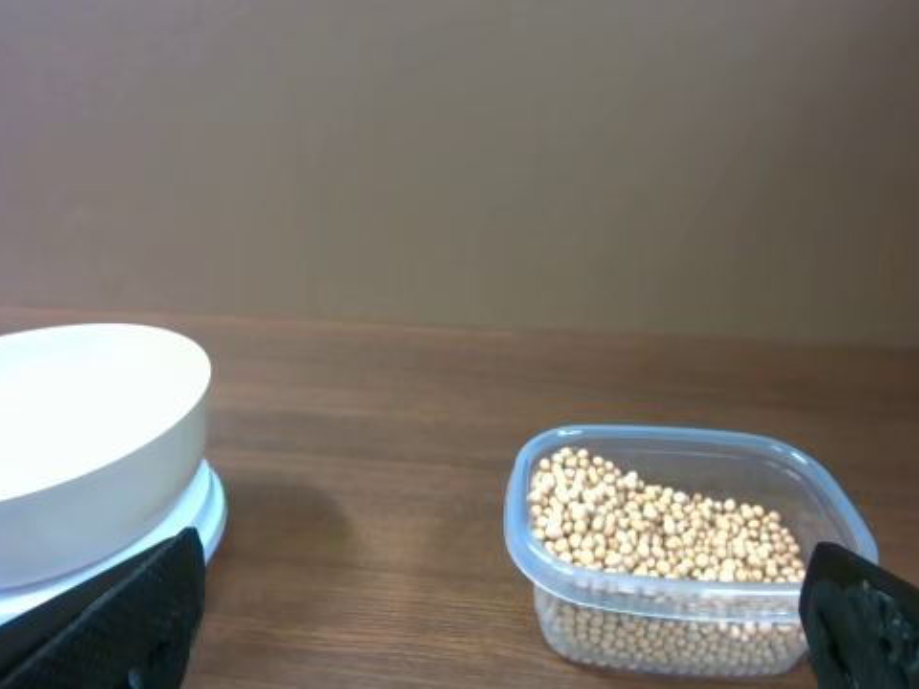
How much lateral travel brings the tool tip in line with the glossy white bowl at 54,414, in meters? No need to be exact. Probably 0.27 m left.
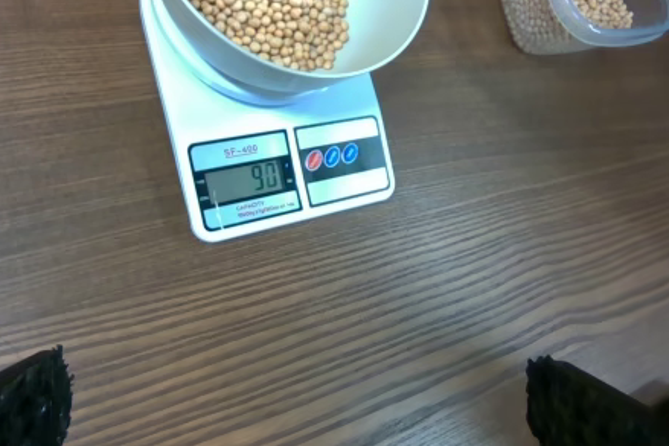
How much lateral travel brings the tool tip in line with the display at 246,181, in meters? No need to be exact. Probably 0.04 m left.
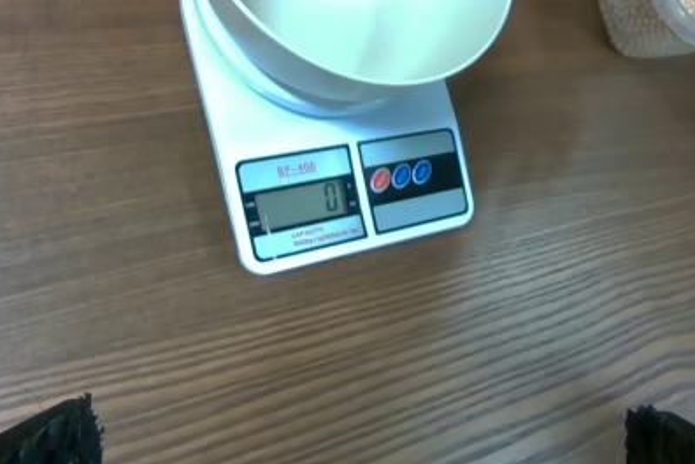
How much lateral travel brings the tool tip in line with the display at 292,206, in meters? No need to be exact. Probably 0.05 m left.
